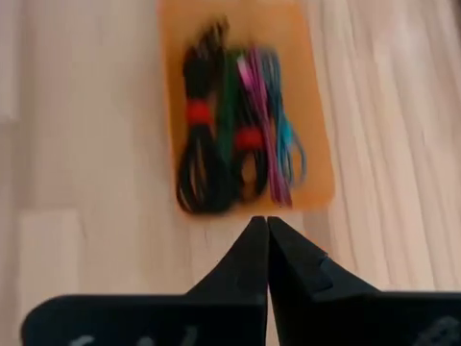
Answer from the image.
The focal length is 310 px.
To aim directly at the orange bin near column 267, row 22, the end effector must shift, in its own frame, up.
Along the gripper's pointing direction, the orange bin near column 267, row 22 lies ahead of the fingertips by 280 millimetres.
